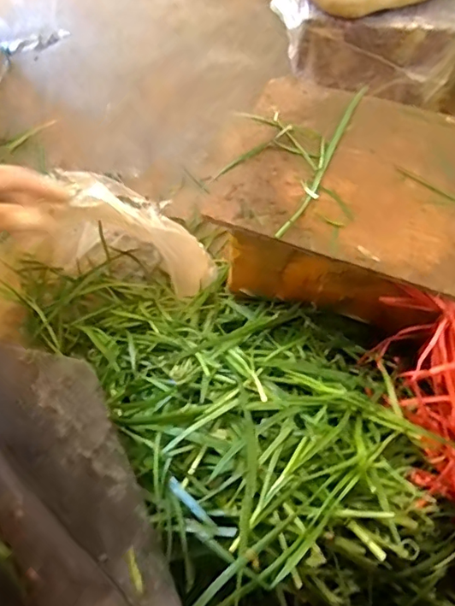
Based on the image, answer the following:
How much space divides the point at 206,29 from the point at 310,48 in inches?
17.99

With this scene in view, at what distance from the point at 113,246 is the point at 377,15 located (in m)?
0.74

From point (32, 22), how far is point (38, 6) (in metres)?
0.10

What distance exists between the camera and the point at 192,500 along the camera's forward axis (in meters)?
0.56

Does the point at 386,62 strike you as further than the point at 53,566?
Yes

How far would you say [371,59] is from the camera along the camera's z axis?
44.18 inches

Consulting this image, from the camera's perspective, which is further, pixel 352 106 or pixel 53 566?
pixel 352 106

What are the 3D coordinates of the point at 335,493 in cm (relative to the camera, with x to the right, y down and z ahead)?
(11.0, 19.3, 54.2)

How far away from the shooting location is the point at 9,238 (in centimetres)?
91.7

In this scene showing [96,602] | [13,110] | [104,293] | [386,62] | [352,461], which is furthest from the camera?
[13,110]

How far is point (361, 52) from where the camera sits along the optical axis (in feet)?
3.65

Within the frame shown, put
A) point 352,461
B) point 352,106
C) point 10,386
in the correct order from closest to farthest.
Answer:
point 10,386 < point 352,461 < point 352,106

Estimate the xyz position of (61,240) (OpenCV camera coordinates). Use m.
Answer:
(-0.318, -0.120, 0.971)

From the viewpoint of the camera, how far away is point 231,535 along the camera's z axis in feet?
1.70

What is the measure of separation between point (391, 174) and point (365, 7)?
53.8 cm

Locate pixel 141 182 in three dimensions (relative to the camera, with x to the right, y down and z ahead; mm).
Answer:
(-194, -272, 1143)

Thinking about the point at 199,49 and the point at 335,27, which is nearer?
the point at 335,27

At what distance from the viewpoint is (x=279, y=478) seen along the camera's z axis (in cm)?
54.2

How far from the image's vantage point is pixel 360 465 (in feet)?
1.83

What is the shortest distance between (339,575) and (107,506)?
25.6cm

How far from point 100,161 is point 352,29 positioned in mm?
623

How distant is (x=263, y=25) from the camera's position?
1518 millimetres

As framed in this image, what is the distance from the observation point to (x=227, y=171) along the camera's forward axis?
0.73 meters
